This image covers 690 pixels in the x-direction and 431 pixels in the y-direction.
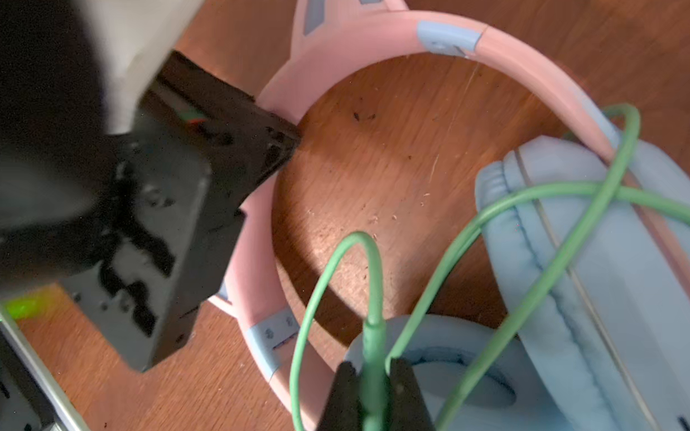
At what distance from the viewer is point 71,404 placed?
0.317 metres

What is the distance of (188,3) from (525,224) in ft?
0.320

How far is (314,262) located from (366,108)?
8.2 centimetres

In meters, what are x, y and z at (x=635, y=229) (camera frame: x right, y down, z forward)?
(0.069, 0.003, 0.086)

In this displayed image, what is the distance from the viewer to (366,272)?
0.197 meters

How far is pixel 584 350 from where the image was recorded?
0.298 feet

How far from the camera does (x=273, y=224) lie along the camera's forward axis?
21.5cm

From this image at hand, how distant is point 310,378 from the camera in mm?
194

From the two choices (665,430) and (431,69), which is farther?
(431,69)

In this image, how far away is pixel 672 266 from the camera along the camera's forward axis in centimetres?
8.4

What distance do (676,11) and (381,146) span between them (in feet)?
0.419

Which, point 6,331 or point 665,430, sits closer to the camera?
point 665,430

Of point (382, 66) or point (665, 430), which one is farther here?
point (382, 66)

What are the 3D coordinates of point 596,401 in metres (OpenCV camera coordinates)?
(0.061, 0.041, 0.092)

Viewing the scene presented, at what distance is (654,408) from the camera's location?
0.087 meters

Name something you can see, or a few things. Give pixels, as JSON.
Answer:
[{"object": "green cable", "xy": [496, 212]}]

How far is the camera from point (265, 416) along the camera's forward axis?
0.241 metres

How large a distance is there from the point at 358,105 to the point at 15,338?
33.5cm
